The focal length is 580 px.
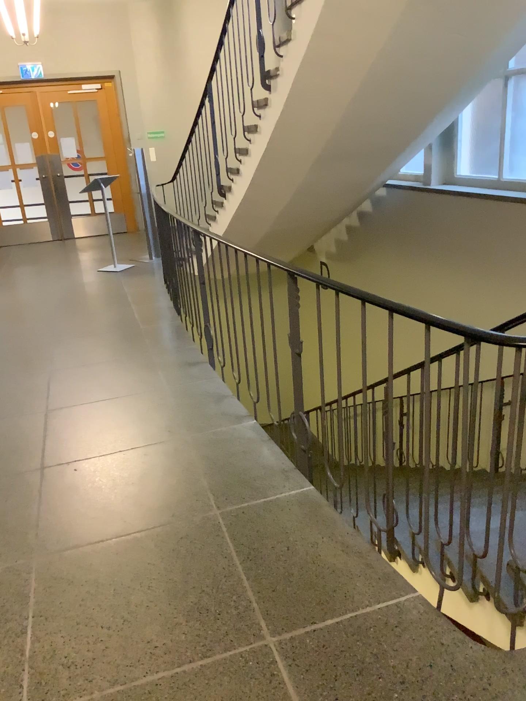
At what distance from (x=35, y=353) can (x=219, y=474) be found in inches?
92.1

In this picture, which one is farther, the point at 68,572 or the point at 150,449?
the point at 150,449

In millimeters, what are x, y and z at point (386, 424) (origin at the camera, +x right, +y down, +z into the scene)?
(472, 310, 2207)

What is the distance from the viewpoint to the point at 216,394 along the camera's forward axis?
3.36 m

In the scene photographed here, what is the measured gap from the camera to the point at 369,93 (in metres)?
3.73

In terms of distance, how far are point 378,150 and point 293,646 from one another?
151 inches

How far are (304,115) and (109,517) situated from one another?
2954mm

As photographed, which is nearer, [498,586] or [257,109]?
[498,586]

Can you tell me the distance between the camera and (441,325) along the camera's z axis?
1776mm

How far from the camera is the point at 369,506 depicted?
11.4 ft

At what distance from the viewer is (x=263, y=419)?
9.51 ft

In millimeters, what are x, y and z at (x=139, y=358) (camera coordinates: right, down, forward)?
(-849, 111, 4047)

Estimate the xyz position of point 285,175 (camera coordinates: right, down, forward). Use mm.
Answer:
(190, -1379, 4785)

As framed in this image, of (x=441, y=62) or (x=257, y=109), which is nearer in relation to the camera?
(x=441, y=62)

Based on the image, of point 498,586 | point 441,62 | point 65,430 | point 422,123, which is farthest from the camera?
point 422,123

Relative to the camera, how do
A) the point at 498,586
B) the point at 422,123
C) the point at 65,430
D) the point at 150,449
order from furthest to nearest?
the point at 422,123
the point at 65,430
the point at 150,449
the point at 498,586

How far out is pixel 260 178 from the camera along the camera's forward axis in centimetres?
491

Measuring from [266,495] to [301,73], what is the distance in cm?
263

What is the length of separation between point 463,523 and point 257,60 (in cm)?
338

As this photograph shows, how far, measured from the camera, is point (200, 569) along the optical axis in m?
2.01

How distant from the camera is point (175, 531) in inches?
87.4

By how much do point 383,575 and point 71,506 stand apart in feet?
4.24

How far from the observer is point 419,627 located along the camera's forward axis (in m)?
1.70
